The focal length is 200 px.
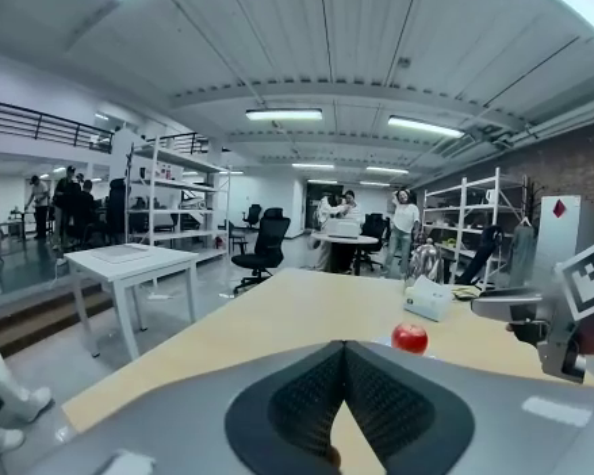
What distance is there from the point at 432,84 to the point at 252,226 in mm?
5171

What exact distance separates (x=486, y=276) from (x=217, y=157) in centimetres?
570.1

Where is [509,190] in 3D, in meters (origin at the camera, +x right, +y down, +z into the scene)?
(3.502, -0.873, 2.263)

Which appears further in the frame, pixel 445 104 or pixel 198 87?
pixel 198 87

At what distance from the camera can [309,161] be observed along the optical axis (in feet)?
17.536

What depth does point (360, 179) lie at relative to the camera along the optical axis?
5.248m

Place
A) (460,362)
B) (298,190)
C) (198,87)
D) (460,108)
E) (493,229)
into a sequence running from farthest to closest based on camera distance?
(298,190), (198,87), (460,108), (493,229), (460,362)

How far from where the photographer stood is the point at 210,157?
14.595 feet

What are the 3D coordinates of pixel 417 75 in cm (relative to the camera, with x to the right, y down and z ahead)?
(133.9, -200.9, 181.7)

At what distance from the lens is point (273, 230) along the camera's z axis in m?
2.767

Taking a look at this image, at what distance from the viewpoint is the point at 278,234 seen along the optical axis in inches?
108.12

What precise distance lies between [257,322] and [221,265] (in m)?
3.701

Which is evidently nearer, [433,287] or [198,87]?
[433,287]

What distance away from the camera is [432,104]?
2067 mm

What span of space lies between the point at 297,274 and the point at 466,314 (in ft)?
2.452

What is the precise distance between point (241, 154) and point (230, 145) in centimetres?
44.1

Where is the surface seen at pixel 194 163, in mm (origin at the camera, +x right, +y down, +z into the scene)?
(-1753, -1239, 3301)

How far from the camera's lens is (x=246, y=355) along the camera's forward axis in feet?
1.296

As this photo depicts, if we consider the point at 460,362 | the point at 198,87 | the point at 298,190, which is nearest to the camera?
the point at 460,362

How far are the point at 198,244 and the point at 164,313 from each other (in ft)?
9.119

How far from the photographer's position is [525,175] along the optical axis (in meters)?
1.867

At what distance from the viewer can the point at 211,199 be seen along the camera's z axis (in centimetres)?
434.7

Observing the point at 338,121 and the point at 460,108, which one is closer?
the point at 460,108
